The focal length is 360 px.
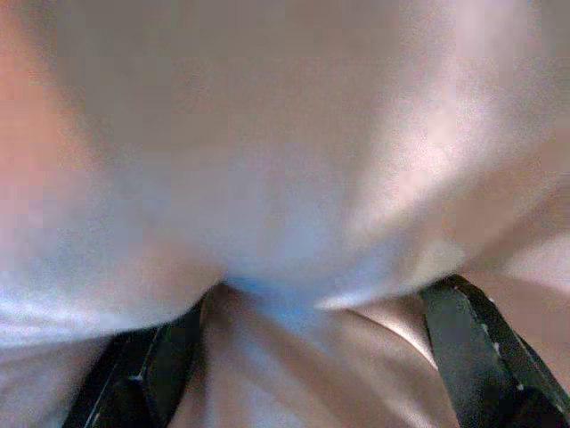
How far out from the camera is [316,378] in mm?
89

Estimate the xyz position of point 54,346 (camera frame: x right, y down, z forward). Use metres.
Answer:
(-0.042, 0.024, 0.065)

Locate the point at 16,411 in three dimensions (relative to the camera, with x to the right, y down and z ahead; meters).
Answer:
(-0.046, 0.033, 0.061)

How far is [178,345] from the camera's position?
0.075 metres

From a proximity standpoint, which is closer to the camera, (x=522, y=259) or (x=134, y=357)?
(x=134, y=357)

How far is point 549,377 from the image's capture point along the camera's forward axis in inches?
2.43

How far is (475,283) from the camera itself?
96mm

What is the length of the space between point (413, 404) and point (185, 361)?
0.059 meters

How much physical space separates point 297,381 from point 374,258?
0.037 m

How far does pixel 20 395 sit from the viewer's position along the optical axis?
0.063m

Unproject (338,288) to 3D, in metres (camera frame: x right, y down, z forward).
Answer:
(0.011, 0.016, 0.077)

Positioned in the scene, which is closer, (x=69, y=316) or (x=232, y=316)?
(x=69, y=316)

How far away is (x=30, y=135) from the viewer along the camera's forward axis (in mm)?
81

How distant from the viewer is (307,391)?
8.6cm

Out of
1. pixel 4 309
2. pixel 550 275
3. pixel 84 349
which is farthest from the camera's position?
pixel 550 275

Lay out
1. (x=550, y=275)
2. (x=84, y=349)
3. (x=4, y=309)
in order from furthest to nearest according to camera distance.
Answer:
(x=550, y=275), (x=84, y=349), (x=4, y=309)

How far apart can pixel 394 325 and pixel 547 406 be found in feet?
0.108

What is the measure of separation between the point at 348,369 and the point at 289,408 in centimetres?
1.8

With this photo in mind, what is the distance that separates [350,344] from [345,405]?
15 mm

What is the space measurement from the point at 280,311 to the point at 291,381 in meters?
0.016

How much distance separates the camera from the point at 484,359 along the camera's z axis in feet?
0.247

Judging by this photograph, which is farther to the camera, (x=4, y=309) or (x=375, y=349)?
(x=375, y=349)

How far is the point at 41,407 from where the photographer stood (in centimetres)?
6.3
